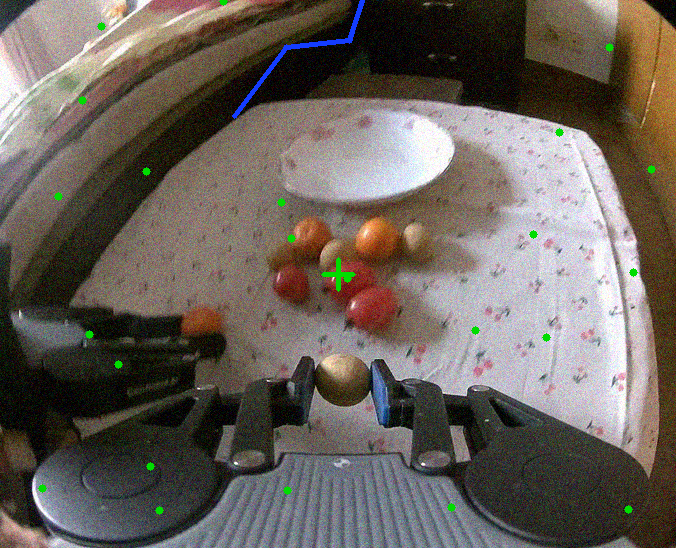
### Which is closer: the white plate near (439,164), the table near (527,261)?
table

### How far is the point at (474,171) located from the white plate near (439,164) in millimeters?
55

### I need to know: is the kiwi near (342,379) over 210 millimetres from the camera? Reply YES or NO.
NO

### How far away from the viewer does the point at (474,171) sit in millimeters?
300

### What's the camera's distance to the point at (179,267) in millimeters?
295

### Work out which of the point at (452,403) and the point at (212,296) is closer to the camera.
point at (452,403)

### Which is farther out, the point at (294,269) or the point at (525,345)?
point at (294,269)

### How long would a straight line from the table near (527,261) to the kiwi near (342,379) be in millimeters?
196

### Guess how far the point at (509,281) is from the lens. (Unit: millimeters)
222

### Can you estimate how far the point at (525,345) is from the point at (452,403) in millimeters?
143

